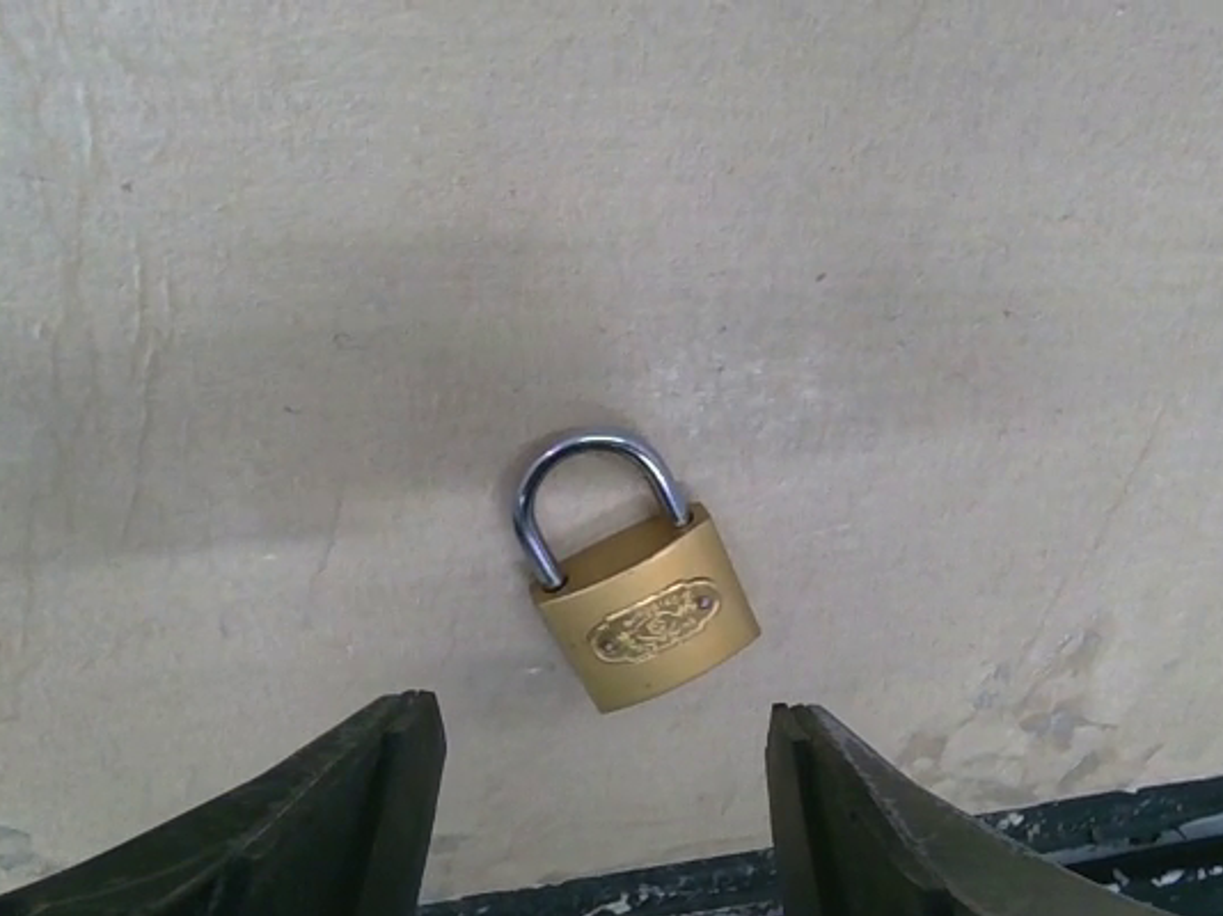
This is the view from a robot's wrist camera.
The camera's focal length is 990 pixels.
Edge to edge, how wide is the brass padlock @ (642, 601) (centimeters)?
3.6 centimeters
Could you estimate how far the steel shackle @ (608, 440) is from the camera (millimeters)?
177 millimeters
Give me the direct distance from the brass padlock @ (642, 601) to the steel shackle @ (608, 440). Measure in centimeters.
3.1 centimeters
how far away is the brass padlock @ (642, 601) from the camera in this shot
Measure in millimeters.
186 millimeters
